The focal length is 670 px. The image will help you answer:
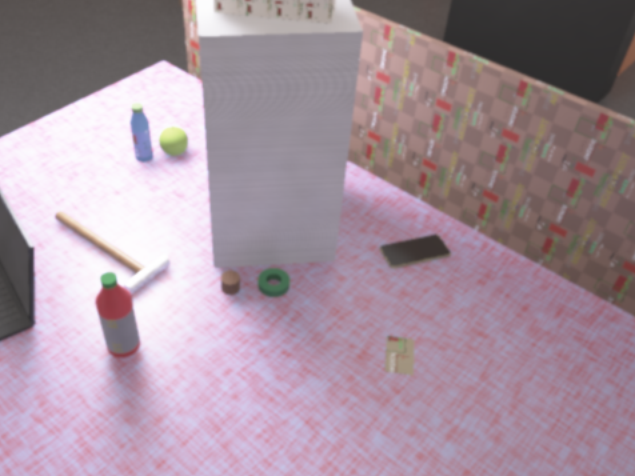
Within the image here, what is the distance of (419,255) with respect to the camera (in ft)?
4.86

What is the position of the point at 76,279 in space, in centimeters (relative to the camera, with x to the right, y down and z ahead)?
(-50.4, 8.6, 137.3)

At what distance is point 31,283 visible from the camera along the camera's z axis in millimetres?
1205

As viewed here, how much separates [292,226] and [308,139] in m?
0.21

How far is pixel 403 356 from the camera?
4.227 feet

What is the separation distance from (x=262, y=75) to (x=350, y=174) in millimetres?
599

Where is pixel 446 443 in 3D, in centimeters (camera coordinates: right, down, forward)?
(22.2, 35.5, 116.1)

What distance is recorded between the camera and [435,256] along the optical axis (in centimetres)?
148.2

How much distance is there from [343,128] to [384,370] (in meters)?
0.45

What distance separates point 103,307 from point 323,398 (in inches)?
16.73

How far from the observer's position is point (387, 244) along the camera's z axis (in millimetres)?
1499

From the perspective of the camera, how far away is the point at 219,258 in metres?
1.41

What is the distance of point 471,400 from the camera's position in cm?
122.9

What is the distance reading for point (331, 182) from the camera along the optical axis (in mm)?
1306

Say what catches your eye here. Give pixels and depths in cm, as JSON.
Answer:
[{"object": "phone", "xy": [414, 251], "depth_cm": 148.9}, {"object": "bottle", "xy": [140, 134], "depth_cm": 161.1}, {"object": "cylinder", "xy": [230, 283], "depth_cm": 135.0}]
